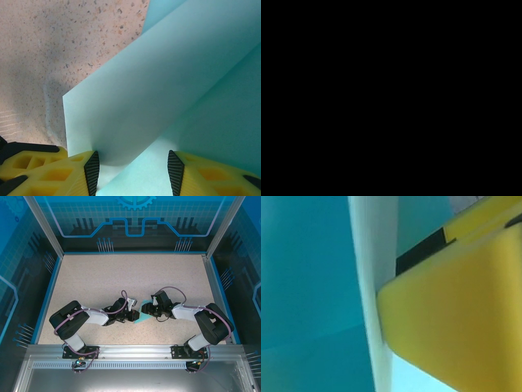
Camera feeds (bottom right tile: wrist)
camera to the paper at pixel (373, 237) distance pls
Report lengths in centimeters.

9.2cm

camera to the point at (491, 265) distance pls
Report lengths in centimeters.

6.2cm

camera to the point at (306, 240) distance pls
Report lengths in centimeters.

12.1cm

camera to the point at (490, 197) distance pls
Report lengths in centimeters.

12.6cm

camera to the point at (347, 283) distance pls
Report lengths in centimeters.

12.7cm

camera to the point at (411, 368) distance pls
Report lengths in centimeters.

13.8cm

